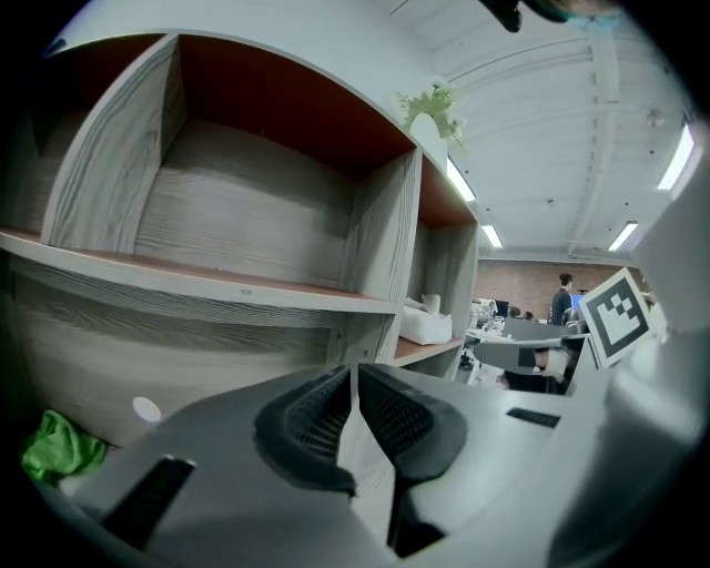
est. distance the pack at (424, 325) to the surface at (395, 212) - 17.2 cm
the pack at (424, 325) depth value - 24.7 cm
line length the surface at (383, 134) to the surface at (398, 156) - 4.3 cm
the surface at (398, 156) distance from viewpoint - 19.7 cm
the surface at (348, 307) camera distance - 13.4 cm
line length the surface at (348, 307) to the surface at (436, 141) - 67.4 cm
